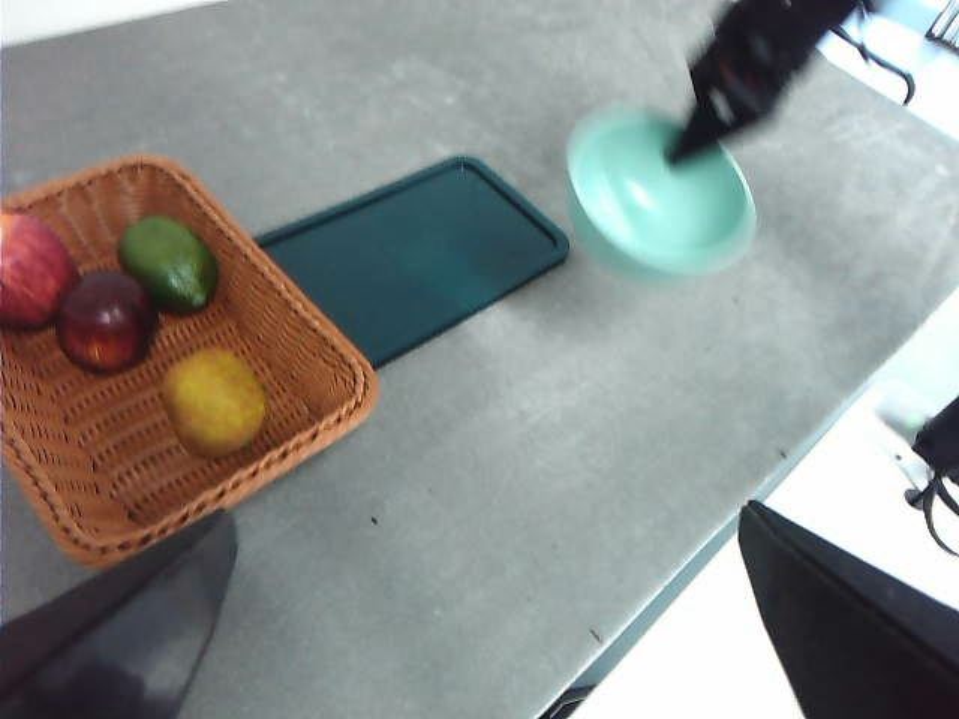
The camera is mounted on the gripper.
jaw tips to the yellow-brown fruit at 215,399 forward along the tool axis (centimeters): 27.9
the dark purple fruit at 104,319 lateral displacement from the jaws (centimeters): left 24.6
the wicker basket at 351,393 depth value (centimeters): 43.9
L/R offset from the jaws to the red fruit at 30,268 (centimeters): left 29.6
end effector to the red fruit at 30,268 axial (centimeters): 32.6
